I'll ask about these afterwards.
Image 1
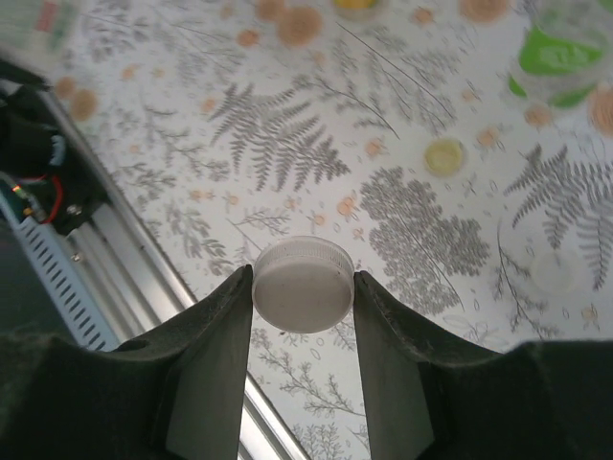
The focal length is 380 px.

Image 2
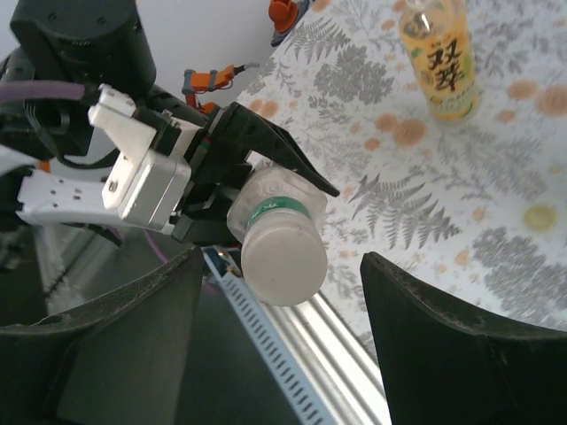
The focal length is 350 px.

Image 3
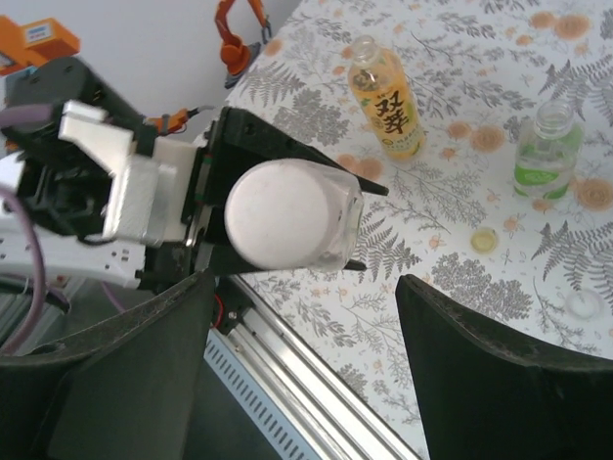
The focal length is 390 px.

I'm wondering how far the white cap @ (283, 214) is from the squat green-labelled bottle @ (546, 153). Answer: About 34.8 centimetres
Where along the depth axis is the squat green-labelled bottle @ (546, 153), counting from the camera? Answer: About 37.3 centimetres
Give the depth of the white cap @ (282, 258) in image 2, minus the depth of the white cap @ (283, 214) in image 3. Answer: 2.1 centimetres
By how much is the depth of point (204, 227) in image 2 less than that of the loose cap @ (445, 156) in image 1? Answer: 7.4 centimetres
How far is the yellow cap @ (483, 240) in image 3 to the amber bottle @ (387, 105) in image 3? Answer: About 21.0 centimetres
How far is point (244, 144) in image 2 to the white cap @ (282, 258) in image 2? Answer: About 10.4 centimetres
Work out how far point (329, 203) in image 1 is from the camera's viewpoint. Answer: About 34.3 centimetres
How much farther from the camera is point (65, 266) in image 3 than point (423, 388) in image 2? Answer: 39.6 centimetres
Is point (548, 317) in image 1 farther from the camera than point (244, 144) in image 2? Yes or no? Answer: Yes
